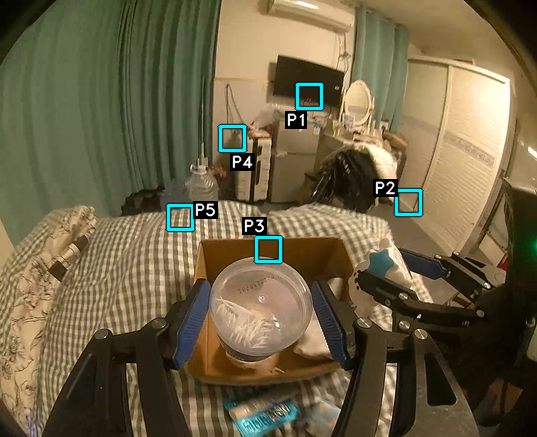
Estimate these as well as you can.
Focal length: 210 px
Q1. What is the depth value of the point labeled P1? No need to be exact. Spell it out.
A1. one hundred sixty-nine centimetres

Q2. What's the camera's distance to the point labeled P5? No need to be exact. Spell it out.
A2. forty-two centimetres

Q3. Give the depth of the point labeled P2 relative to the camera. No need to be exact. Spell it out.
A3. two hundred five centimetres

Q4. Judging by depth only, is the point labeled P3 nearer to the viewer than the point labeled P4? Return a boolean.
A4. true

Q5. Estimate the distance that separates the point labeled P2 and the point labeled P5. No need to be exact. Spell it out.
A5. two hundred sixty centimetres

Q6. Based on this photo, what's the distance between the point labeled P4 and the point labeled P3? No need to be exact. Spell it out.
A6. one hundred eighty-four centimetres

